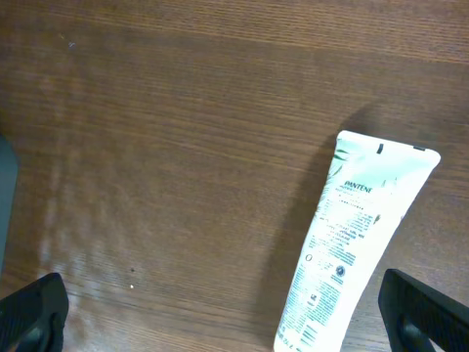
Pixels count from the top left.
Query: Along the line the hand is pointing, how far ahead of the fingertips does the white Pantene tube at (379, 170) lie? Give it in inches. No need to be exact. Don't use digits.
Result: five inches
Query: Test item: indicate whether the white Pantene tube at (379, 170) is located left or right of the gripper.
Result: right
